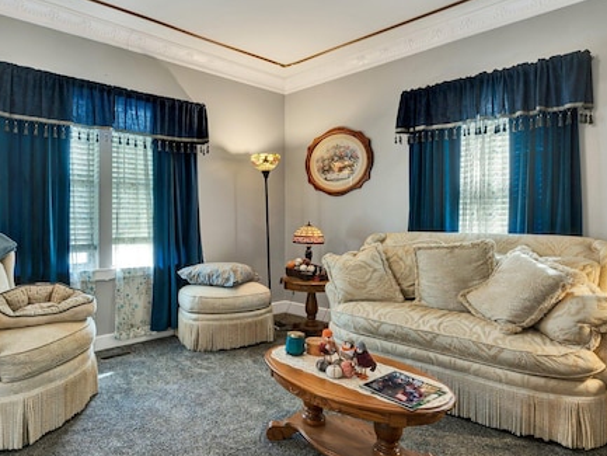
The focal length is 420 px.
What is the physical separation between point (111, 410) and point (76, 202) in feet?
6.03

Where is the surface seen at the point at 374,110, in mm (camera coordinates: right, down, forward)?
(705, -1207, 4483)

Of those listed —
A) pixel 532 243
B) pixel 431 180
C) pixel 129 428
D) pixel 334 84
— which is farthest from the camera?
pixel 334 84

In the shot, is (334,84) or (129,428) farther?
(334,84)

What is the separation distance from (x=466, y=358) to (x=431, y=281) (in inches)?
26.3

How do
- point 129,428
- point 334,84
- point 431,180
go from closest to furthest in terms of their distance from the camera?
point 129,428 → point 431,180 → point 334,84

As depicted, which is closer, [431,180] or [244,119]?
[431,180]

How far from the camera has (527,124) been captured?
11.7ft

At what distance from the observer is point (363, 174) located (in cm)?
452

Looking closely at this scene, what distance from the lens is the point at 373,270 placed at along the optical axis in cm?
340

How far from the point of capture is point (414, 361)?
2.86m

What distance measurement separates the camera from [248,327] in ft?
12.5

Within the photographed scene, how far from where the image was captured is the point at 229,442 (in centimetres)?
222

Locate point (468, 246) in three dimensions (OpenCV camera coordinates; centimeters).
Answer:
(114, 13, 318)

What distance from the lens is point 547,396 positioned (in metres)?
2.42

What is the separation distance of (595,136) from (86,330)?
12.3 ft

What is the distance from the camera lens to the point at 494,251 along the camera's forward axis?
10.4 feet

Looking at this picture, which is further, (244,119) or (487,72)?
(244,119)

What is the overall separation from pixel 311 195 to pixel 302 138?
71cm

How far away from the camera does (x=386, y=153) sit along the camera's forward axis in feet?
14.5

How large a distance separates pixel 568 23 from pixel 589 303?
220cm

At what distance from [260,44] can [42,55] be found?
6.53 ft

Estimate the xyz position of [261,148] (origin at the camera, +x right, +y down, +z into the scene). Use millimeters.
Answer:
(-518, -946, 4993)
